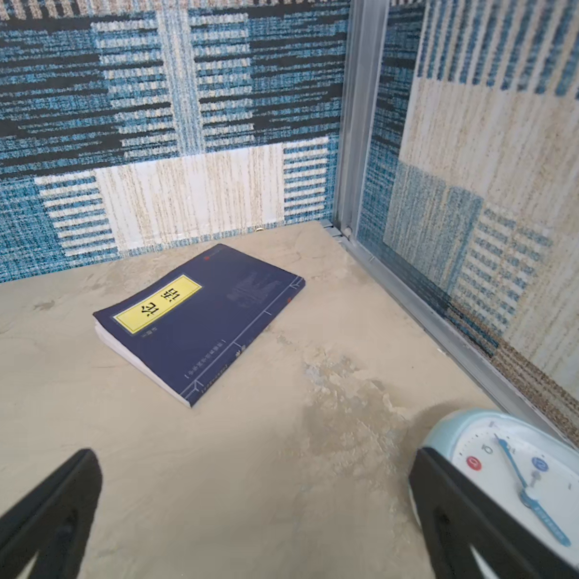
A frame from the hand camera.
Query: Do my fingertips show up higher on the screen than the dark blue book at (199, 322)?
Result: nope
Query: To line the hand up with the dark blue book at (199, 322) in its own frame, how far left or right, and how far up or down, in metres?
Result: left by 0.061 m; down by 0.092 m
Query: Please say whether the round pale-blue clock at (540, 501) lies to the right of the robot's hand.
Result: yep
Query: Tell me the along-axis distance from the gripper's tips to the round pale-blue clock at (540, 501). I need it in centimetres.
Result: 4.5 cm
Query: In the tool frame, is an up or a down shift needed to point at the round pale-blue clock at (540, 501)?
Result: down
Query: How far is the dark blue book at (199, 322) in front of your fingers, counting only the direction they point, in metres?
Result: 0.222 m
